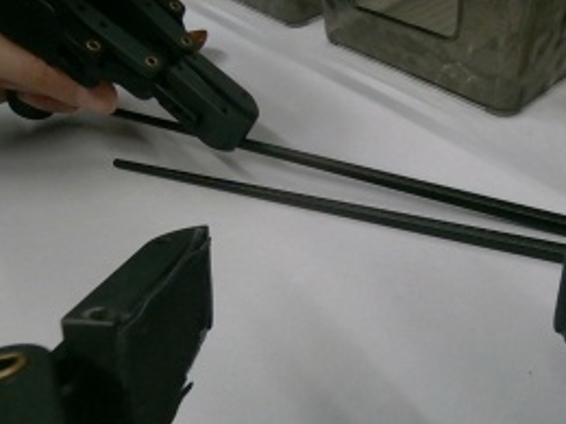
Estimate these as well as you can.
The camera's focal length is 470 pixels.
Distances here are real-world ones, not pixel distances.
Question: Estimate the distance that separates pixel (192, 401) and pixel (390, 153).
Answer: 0.141m

Question: What's nearer the camera in this picture, pixel (257, 5) or pixel (107, 329)?
Answer: pixel (107, 329)

Question: What is the distance between pixel (107, 329) and pixel (229, 90), measured point to point?
Answer: 0.170m

Question: Which sits further from the lens, pixel (192, 401) or pixel (229, 90)?
Answer: pixel (229, 90)

